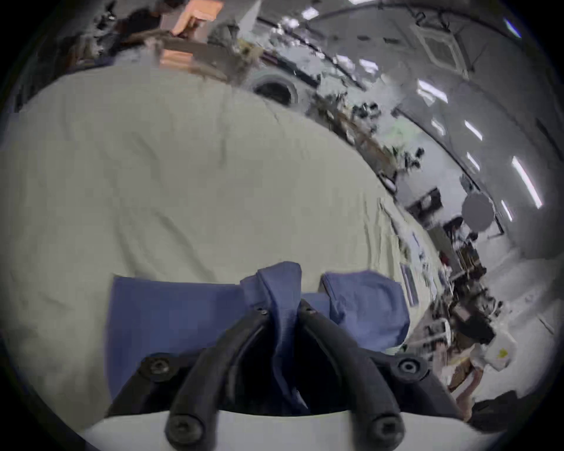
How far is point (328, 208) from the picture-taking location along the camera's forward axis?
0.343 meters

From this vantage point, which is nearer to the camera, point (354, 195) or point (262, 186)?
point (262, 186)

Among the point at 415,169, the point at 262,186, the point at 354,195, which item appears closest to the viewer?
the point at 262,186

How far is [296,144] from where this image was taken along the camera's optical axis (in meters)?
0.429

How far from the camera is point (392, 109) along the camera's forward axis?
4689mm

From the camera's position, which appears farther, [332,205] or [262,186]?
[332,205]

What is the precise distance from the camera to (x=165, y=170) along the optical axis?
170mm

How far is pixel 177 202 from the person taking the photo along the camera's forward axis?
164 mm

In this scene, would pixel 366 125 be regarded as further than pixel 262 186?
Yes

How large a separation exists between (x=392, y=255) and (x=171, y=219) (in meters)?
0.546

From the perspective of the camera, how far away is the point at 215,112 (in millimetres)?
297

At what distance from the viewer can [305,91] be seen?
3.735 ft

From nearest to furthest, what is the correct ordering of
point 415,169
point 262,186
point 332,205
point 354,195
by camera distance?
1. point 262,186
2. point 332,205
3. point 354,195
4. point 415,169

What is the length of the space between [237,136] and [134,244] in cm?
26.6

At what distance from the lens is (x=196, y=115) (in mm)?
256

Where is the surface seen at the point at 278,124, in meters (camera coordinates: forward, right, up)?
(0.437, -0.012, 0.298)

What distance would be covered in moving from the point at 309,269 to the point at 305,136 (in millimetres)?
461

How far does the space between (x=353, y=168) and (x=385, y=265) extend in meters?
0.438

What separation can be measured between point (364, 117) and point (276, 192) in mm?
4681

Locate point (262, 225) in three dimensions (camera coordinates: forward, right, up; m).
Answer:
(0.221, -0.026, 0.001)

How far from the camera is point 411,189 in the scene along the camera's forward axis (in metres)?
3.793

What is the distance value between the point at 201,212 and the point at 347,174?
0.518 meters

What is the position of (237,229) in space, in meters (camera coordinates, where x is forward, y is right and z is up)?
(0.195, -0.053, -0.004)
